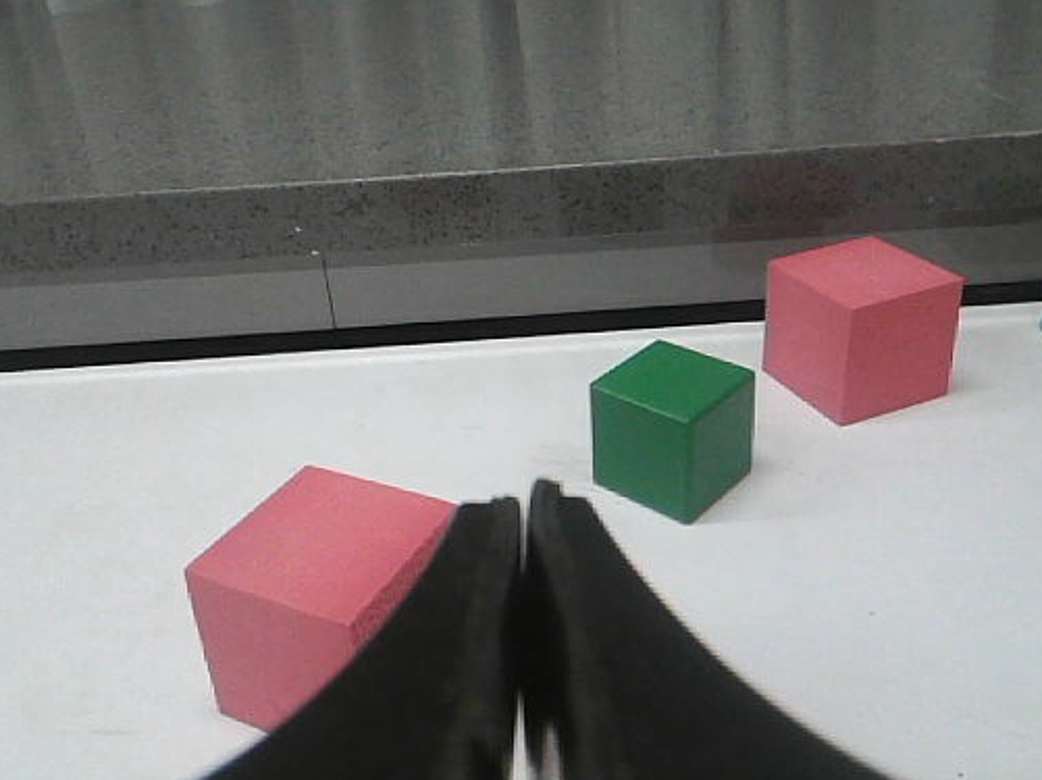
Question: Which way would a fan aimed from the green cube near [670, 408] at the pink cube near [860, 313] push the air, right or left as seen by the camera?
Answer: right

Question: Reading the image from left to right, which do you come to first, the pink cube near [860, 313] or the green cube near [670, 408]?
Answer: the green cube

